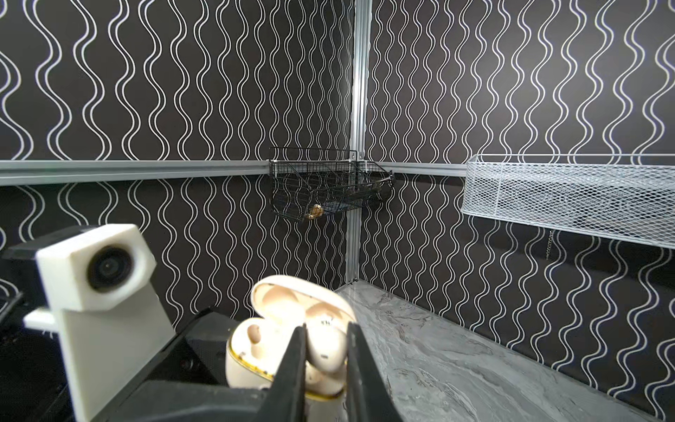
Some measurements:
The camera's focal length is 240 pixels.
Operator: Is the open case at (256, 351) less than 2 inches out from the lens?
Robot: no
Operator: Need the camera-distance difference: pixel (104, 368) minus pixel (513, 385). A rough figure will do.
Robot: -14 inches
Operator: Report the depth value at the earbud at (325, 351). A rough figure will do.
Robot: 3 inches
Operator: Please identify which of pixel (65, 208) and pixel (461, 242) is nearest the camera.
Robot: pixel (65, 208)
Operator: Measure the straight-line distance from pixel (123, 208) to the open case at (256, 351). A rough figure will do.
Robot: 18 inches
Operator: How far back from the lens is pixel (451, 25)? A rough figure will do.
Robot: 24 inches
